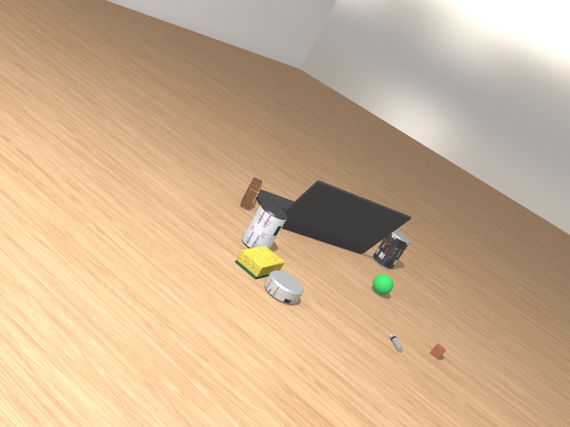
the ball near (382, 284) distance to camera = 1.55 m
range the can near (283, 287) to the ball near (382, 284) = 0.41 m
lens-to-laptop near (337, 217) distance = 1.63 m
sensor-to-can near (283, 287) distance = 1.23 m
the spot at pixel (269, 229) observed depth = 1.39 m
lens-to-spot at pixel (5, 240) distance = 0.94 m
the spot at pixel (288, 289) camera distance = 1.24 m
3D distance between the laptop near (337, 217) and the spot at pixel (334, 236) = 0.10 m
